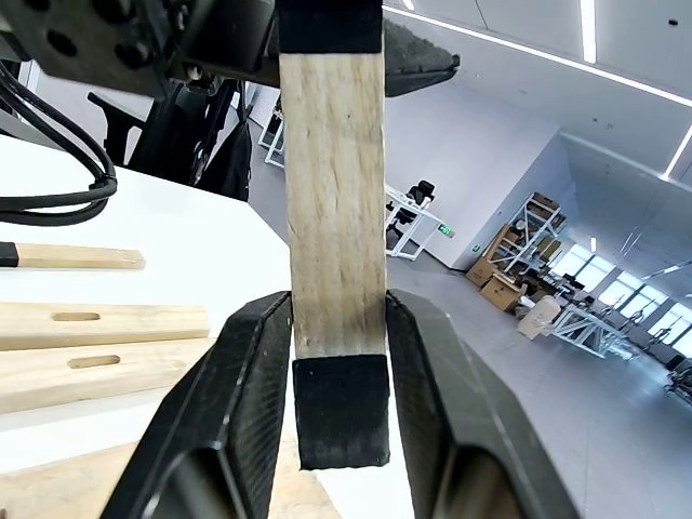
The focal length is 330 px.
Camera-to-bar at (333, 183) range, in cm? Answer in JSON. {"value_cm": 9.6}
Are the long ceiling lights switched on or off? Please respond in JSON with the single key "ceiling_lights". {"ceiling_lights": "on"}
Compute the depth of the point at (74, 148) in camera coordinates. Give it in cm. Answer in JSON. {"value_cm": 16.7}
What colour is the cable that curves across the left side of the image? The cable is black.
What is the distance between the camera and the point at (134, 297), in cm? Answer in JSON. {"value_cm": 33.9}
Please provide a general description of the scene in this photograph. The view shows a dark gripper in the foreground with a wooden bar between its jaws, above a white tabletop on which further wooden pieces lie. Behind it is a spacious, tilted view of a bright room containing desks, chairs, cardboard boxes and a shelving rack. Large windows are visible in the far background on the right.
